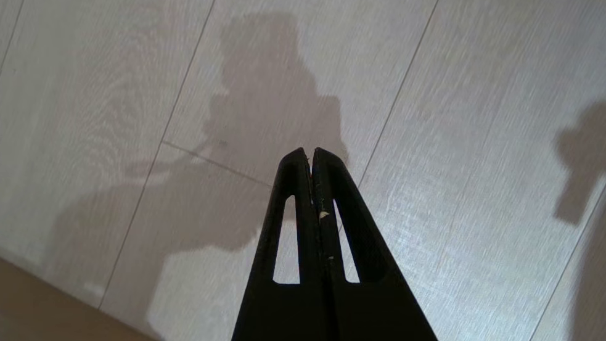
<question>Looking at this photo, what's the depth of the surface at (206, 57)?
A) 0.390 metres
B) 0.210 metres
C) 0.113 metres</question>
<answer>A) 0.390 metres</answer>
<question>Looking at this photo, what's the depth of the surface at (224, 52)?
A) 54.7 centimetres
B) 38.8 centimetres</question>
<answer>B) 38.8 centimetres</answer>
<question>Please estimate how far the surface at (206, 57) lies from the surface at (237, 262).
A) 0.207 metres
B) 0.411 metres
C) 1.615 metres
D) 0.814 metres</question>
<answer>A) 0.207 metres</answer>
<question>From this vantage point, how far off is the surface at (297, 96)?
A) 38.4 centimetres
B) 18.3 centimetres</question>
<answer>A) 38.4 centimetres</answer>
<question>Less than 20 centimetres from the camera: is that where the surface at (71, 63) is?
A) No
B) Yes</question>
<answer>A) No</answer>
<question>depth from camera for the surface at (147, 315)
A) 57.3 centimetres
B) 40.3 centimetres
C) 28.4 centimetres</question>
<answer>B) 40.3 centimetres</answer>
